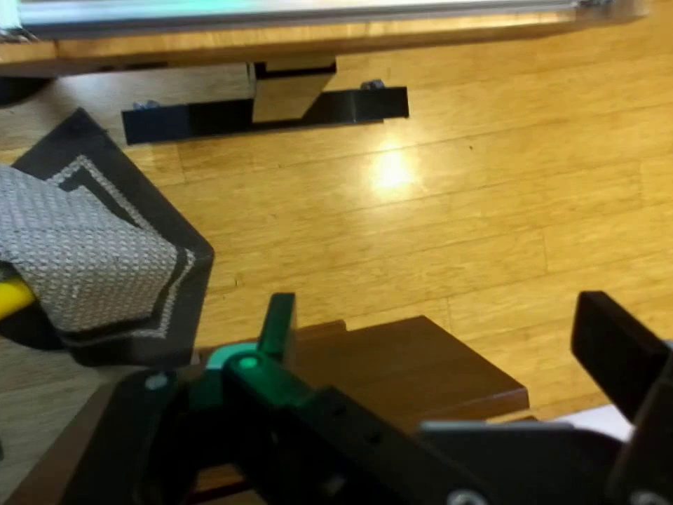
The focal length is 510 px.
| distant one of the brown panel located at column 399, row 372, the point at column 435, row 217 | the point at column 435, row 217 |
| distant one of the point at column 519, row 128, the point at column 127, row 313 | the point at column 519, row 128 |
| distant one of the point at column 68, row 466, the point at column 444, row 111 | the point at column 444, row 111 |
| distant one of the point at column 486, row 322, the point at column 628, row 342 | the point at column 486, row 322 |
